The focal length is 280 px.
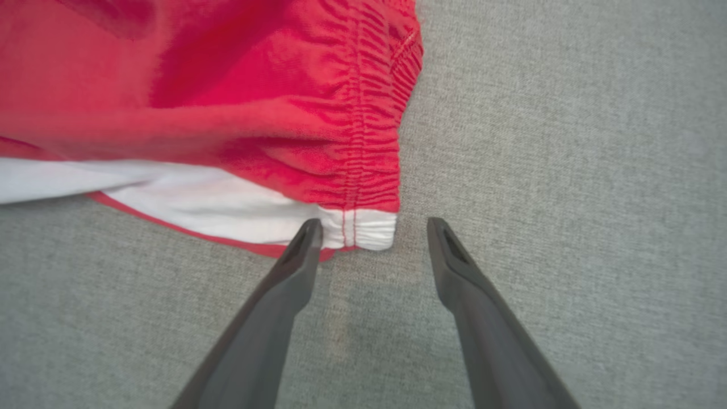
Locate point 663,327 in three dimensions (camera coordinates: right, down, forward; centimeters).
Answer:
(12.7, 5.3, 11.1)

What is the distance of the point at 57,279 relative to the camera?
12.2cm

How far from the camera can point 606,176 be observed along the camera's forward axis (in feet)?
0.40

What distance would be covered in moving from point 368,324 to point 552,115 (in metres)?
0.13

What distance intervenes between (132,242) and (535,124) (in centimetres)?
19.1

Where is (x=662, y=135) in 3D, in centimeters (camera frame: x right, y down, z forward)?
(14.4, -3.3, 12.7)

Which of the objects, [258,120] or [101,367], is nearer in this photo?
[258,120]

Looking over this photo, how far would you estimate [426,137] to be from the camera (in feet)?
0.42

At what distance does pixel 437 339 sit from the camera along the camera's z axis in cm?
11.2

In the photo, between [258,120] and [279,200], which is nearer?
[258,120]

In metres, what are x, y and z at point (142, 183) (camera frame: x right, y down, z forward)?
(-0.091, -0.008, 0.112)

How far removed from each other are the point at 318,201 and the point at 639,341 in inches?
5.64

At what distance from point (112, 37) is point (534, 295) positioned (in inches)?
8.09

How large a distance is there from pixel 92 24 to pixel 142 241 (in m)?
0.10

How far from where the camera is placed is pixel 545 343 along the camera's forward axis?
111mm

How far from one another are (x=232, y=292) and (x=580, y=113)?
0.18 metres

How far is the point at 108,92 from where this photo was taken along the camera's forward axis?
11.0 cm

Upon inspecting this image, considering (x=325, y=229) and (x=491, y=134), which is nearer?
(x=325, y=229)

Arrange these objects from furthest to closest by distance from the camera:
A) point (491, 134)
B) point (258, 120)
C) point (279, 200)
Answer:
point (491, 134) → point (279, 200) → point (258, 120)

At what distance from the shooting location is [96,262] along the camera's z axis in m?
0.12

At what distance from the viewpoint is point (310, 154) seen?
8.6 centimetres

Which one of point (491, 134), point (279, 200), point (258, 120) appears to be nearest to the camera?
point (258, 120)

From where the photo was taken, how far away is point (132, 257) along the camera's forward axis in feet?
0.40
